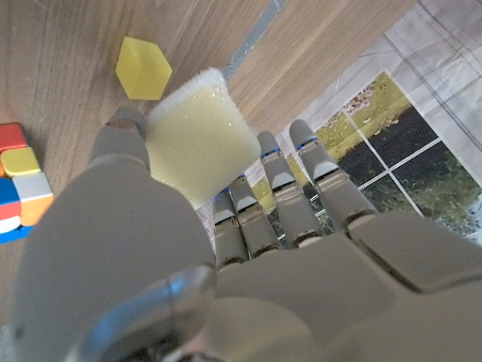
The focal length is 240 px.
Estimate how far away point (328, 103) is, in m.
0.422
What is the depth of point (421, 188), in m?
0.361
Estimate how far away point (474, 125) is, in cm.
31.6
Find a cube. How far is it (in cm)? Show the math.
Pixel: (143, 69)
Edges: (117, 64), (169, 78)
Span in pixels = sqrt((169 - 117)^2 + (78 - 64)^2) = 54 px
True span: about 3.6 cm
Distance from the camera = focal length * true span / span in pixels = 240 * 3.6 / 54 = 16.0 cm
